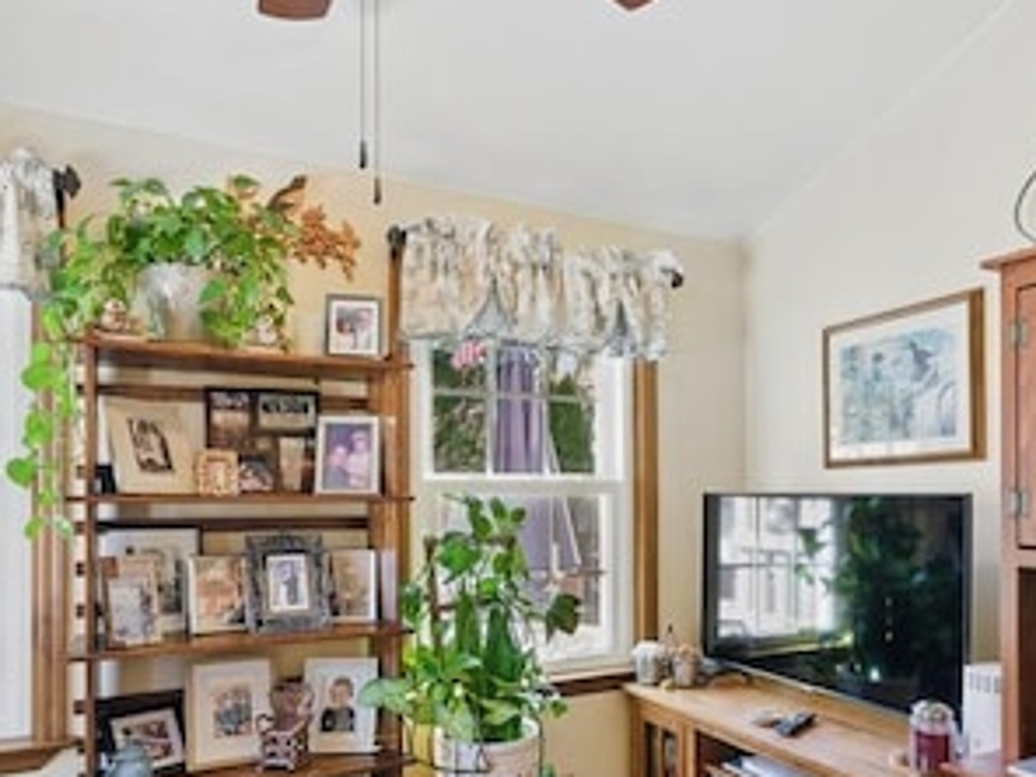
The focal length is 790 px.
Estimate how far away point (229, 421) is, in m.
2.07
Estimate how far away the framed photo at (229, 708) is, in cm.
202.9
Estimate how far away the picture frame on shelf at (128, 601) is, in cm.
186.3
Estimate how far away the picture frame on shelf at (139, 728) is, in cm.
196.0
